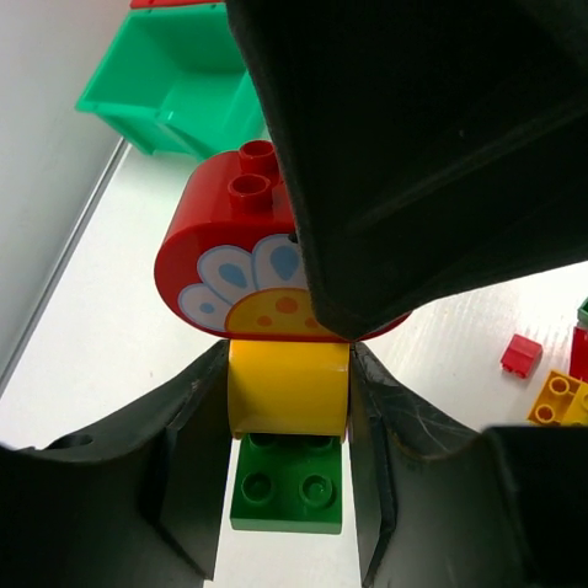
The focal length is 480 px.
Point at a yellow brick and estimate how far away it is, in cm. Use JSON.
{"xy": [287, 383], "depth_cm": 12.5}
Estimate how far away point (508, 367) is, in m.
0.278
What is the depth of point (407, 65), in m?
0.062
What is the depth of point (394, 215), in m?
0.083
